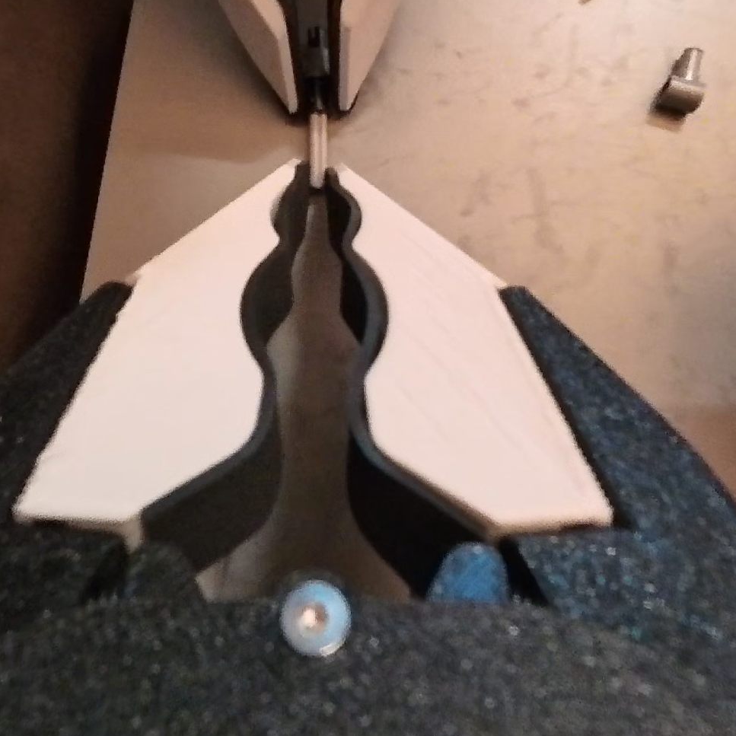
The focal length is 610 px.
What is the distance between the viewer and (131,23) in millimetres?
150

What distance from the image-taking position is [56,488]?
6.9cm

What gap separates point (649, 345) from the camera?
0.147 m

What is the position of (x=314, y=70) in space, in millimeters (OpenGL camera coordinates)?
(-14, 76, -143)

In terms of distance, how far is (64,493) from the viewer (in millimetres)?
69

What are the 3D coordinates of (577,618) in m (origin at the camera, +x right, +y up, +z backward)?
(0.019, -0.021, -0.064)

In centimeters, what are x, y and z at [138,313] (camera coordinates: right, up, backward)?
(-3.4, 0.9, -8.9)

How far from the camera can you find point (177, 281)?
94 mm

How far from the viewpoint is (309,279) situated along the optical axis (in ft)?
0.494

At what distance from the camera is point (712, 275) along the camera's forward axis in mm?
146

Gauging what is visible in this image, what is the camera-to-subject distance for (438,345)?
0.087 meters

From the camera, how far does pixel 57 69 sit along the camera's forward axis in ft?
0.475
